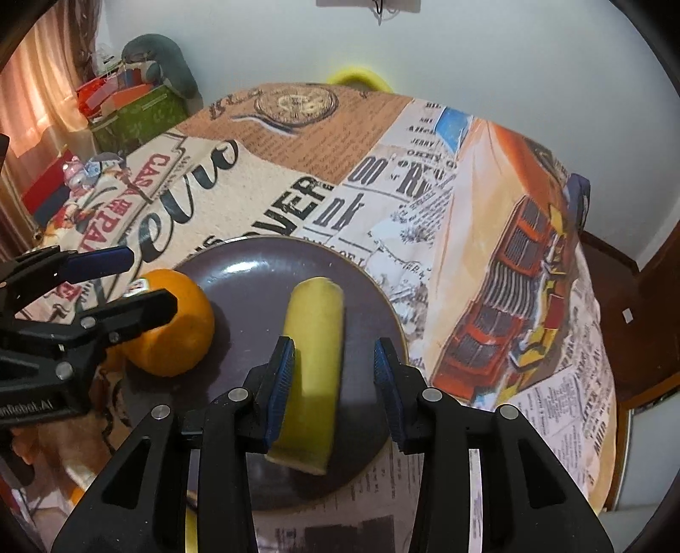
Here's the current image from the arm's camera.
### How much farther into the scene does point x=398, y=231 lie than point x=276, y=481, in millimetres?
About 113 mm.

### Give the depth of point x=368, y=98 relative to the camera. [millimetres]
About 372 mm.

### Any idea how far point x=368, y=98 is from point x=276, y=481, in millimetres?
About 510 mm.

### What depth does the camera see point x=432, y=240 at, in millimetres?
About 215 mm.

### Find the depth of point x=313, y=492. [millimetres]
About 109 mm.

